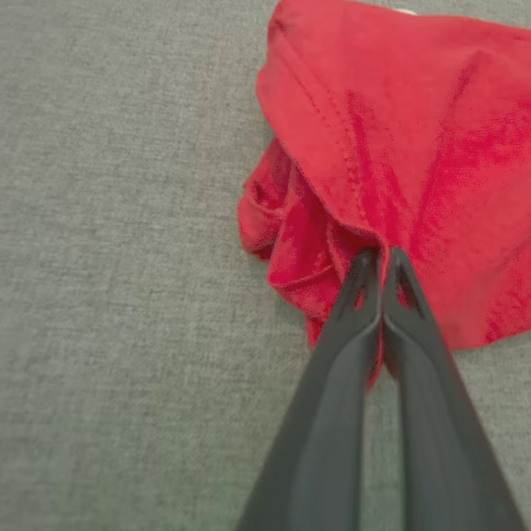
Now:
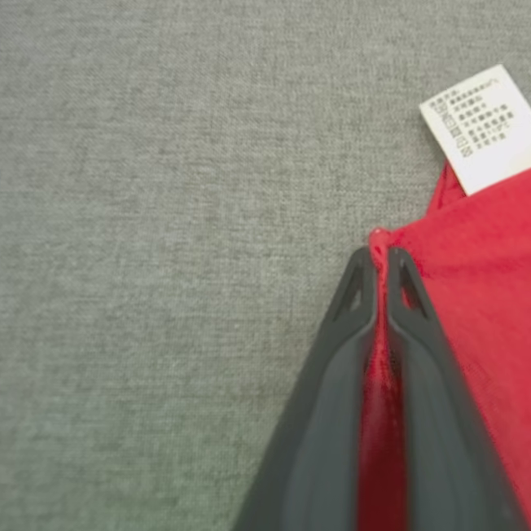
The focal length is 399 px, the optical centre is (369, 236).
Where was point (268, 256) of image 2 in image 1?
[188, 110]
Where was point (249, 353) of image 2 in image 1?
[163, 159]
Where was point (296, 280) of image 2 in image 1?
[205, 125]
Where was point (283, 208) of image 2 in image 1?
[205, 85]
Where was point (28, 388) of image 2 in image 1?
[3, 161]
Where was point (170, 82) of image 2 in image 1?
[142, 9]
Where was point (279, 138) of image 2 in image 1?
[212, 48]
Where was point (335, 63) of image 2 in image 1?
[262, 13]
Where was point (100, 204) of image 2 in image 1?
[77, 68]
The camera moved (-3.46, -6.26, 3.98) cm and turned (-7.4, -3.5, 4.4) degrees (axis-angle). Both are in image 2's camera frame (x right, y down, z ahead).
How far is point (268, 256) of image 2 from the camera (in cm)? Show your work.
In image 1: (188, 110)
Lens distortion: small
Without the rotation = (188, 110) rotated by (7.4, 3.5, -4.4) degrees = (198, 69)
Parallax in y = 69 - 256 = -187 px
Pixels from centre = 69 - 236 = -167 px
Depth = (focal length × move down - pixels from centre × move ahead) / parallax = (399 × (-6.26) - (-167) × 3.98) / (-187) = (-2497.74 - (-664.66)) / (-187) = -1833.08 / (-187) = 9.8 cm
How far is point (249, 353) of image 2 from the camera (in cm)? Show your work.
In image 1: (163, 159)
Lens distortion: small
Without the rotation = (163, 159) rotated by (7.4, 3.5, -4.4) degrees = (180, 122)
Parallax in y = 122 - 353 = -231 px
Pixels from centre = 122 - 236 = -114 px
Depth = (focal length × move down - pixels from centre × move ahead) / parallax = (399 × (-6.26) - (-114) × 3.98) / (-231) = (-2497.74 - (-453.72)) / (-231) = -2044.02 / (-231) = 8.8 cm
